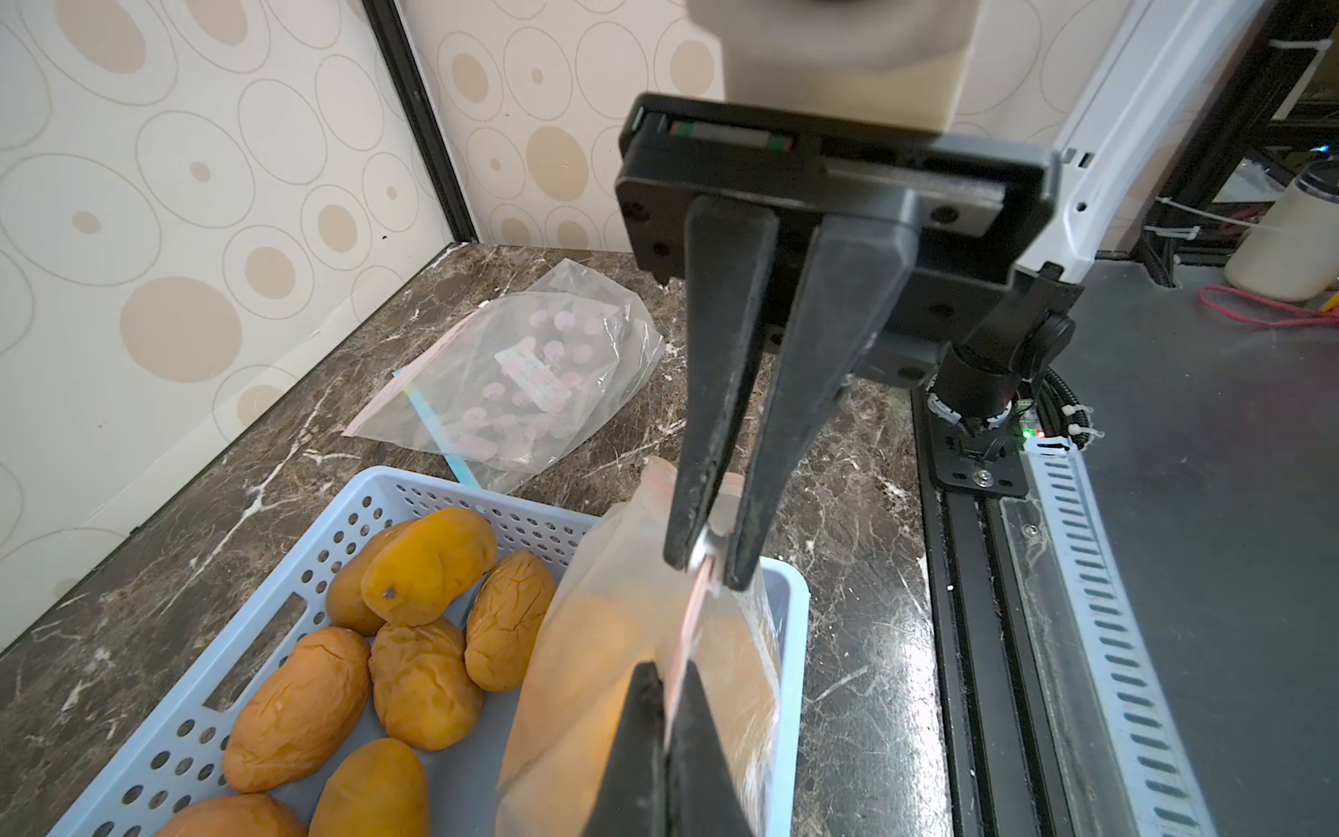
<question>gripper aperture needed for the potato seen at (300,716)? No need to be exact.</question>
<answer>6 cm</answer>
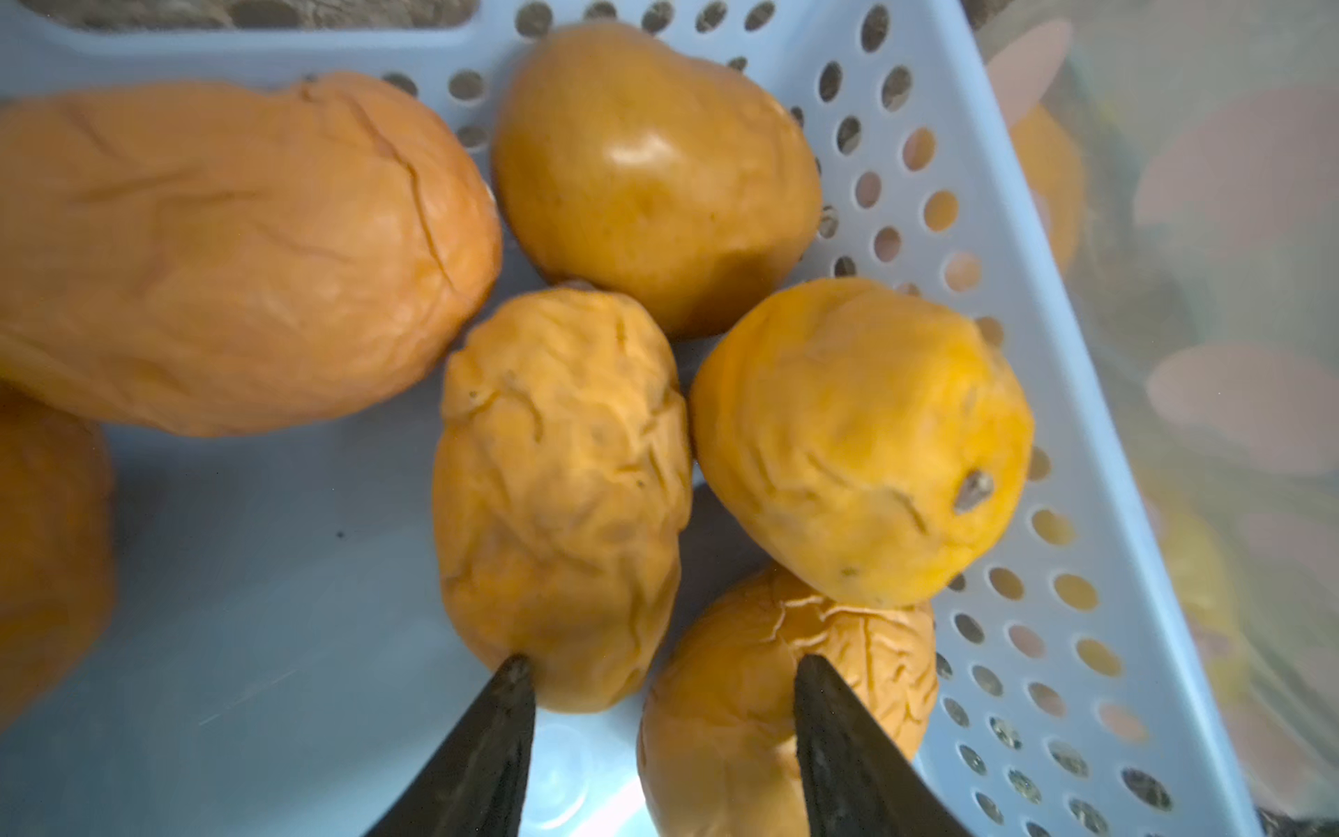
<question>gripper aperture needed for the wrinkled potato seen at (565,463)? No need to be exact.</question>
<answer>5 cm</answer>
